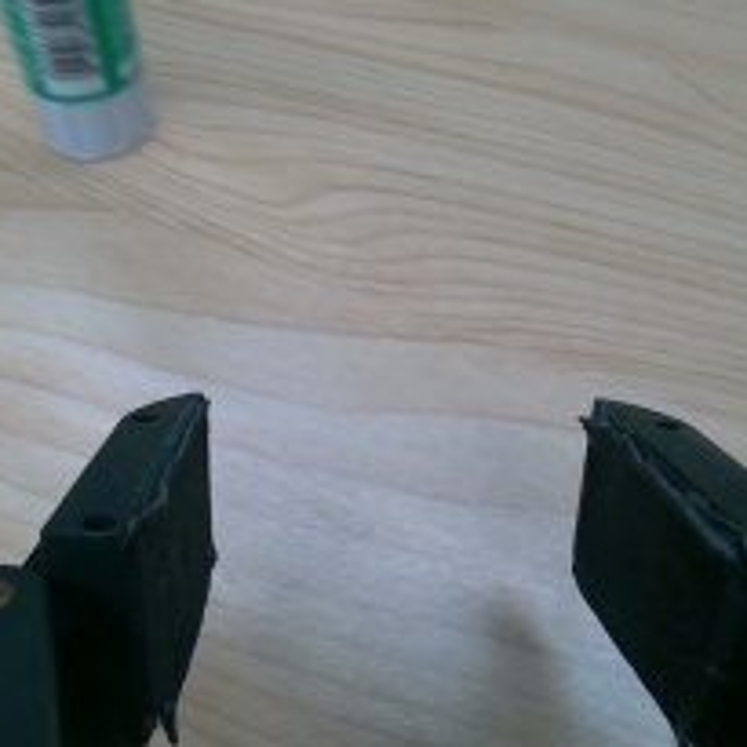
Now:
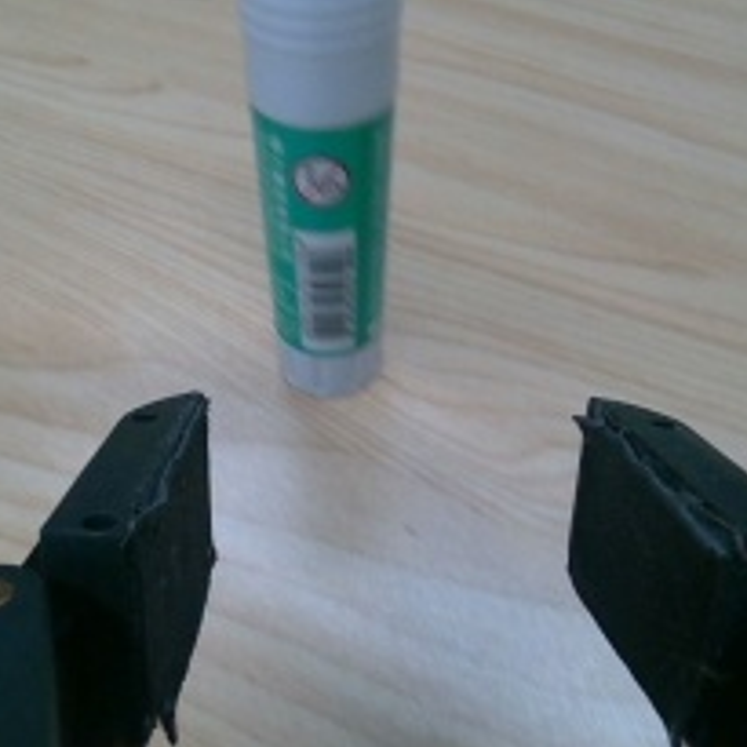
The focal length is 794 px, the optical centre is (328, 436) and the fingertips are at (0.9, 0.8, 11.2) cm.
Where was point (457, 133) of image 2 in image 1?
out of view
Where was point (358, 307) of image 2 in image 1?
[97, 33]
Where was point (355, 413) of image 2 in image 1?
[124, 174]
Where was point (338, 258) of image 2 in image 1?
out of view
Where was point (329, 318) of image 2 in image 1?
[66, 48]
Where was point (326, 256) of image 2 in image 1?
out of view
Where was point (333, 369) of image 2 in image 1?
[91, 123]
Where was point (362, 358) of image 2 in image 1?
[123, 110]
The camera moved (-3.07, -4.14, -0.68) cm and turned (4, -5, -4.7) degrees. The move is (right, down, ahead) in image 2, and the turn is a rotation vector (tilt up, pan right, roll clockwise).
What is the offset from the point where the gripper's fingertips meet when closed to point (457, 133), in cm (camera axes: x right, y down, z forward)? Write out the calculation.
Same point in image 1: out of view, so can't triangulate
Depth by eye ≈ 24.2 cm
Right of the camera = (x - centre x) · depth / focal length = (457 - 328) · 24.2 / 794 = 3.9 cm
Down from the camera = (y - centre y) · depth / focal length = (133 - 436) · 24.2 / 794 = -9.2 cm
Offset = (right, down, depth) - fingertips = (3.9, -9.2, 24.2) - (0.9, 0.8, 11.2) = (3.0, -10.0, 13.0) cm
Between the fingers? no
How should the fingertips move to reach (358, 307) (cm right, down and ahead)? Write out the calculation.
Same point in image 1: (97, 33)
Lens distortion: small
Without the rotation = (97, 33) rotated by (-4, 5, 4.7) degrees = (206, 94)
Disparity in y = 94 - 307 = -213 px
Pixels from centre = 94 - 436 = -342 px
Depth = (focal length · move down - pixels from centre · move ahead) / disparity = (794 · (-4.14) - (-342) · (-0.68)) / (-213) = (-3287.16 - 232.56) / (-213) = -3519.72 / (-213) = 16.5 cm
Right of the camera = (x - centre x) · depth / focal length = (358 - 328) · 16.5 / 794 = 0.6 cm
Down from the camera = (y - centre y) · depth / focal length = (307 - 436) · 16.5 / 794 = -2.7 cm
Offset = (right, down, depth) - fingertips = (0.6, -2.7, 16.5) - (0.9, 0.8, 11.2) = (-0.3, -3.5, 5.3) cm
Between the fingers? no
